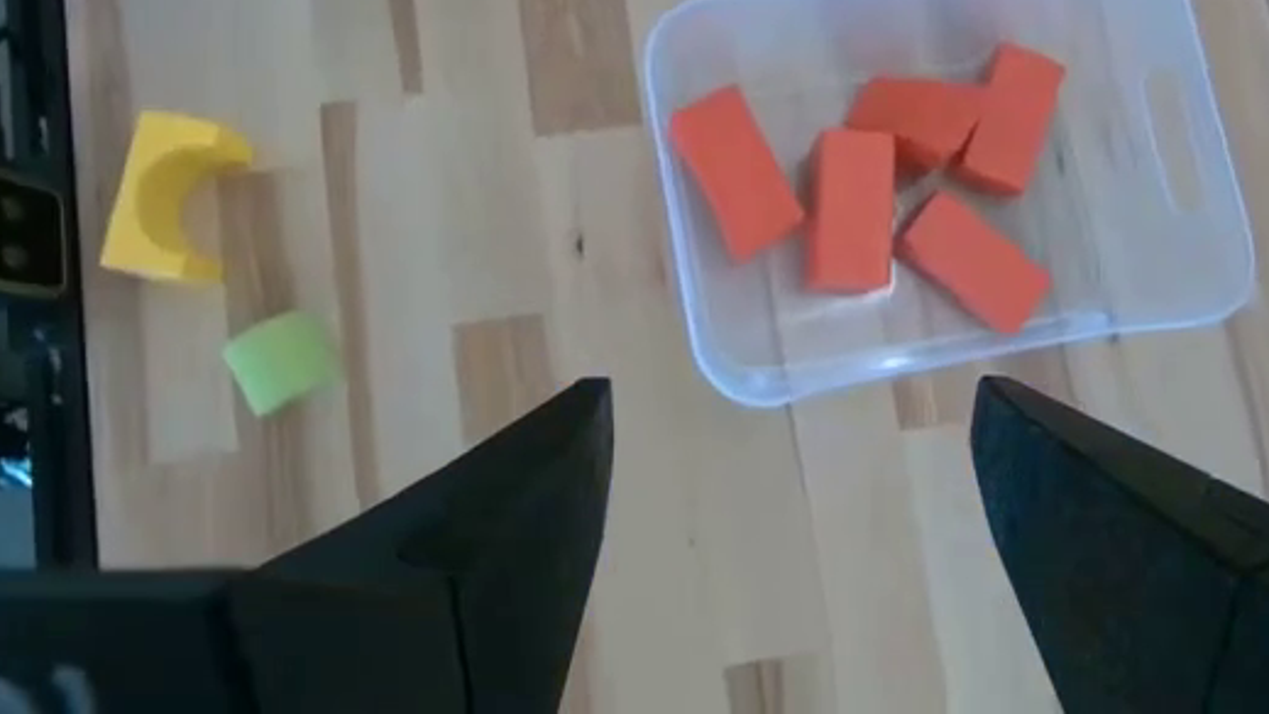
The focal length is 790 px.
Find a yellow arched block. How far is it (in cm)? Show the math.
Pixel: (187, 147)
Edges: (157, 278), (199, 117)
Size in pixels = sqrt((199 - 157)^2 + (278 - 117)^2) = 166 px
Physical size: about 6.2 cm
Depth = focal length * physical size / size in pixels = 790 * 6.2 / 166 = 29.5 cm
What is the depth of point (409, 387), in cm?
32.0
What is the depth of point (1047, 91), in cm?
33.8
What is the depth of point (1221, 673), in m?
0.060
